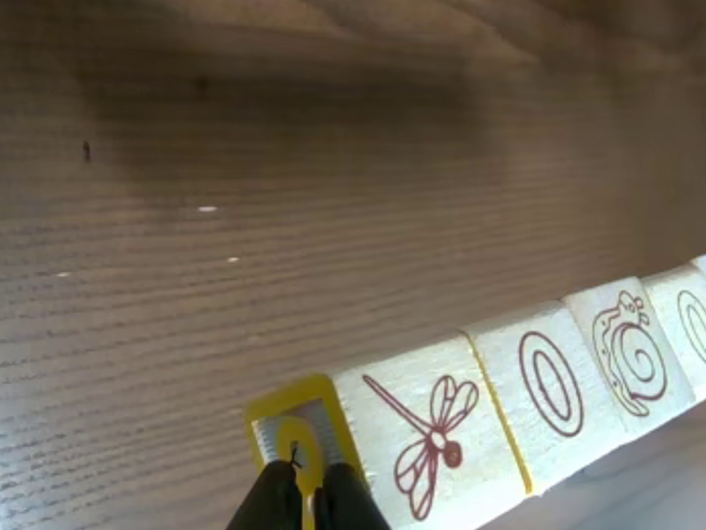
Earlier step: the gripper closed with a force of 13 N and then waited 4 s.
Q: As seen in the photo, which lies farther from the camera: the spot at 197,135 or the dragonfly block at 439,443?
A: the spot at 197,135
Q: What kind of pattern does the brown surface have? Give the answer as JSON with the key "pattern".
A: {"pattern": "wood grain"}
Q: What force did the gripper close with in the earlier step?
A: The gripper closed with a force of 13 N.
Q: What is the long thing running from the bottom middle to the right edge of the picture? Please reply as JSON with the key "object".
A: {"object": "a row of pale blocks with drawings on them"}
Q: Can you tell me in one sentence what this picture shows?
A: A row of pale blocks with reddish line drawings and a yellow-edged piece at one end lies on a brown wood-grain surface, with dark gripper tips at the bottom edge.
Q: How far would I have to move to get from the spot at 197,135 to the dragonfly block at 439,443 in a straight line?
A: around 11.6 cm
